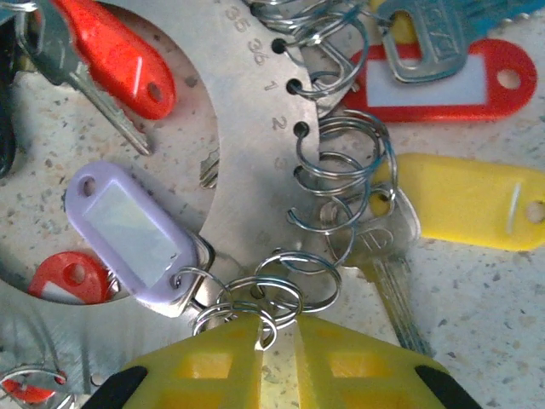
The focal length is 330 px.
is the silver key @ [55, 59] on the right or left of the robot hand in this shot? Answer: left
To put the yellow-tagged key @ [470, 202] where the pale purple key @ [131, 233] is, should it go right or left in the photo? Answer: left
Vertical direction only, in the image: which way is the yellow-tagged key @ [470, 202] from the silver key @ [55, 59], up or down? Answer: down
